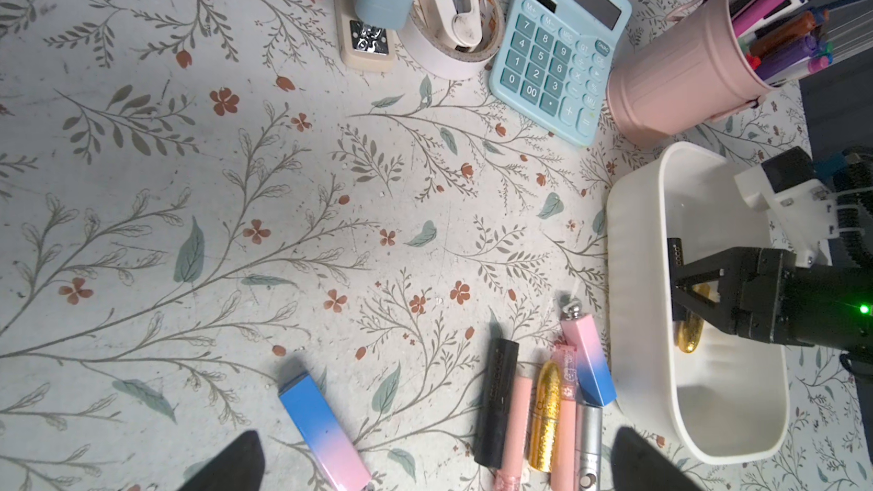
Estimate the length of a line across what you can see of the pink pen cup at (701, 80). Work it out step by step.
Real span ≈ 9.1 cm
Edges: (666, 30), (726, 116)
Span in pixels = √((726 - 666)² + (116 - 30)²) = 105 px
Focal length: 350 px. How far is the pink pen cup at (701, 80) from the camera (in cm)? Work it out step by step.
Depth = focal length × real span / span in pixels = 350 × 9.1 / 105 = 30.3 cm
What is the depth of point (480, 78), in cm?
30.6
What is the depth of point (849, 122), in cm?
57.4
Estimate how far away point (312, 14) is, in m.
0.250
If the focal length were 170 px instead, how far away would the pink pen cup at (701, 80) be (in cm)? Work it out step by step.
Depth = focal length × real span / span in pixels = 170 × 9.1 / 105 = 14.7 cm
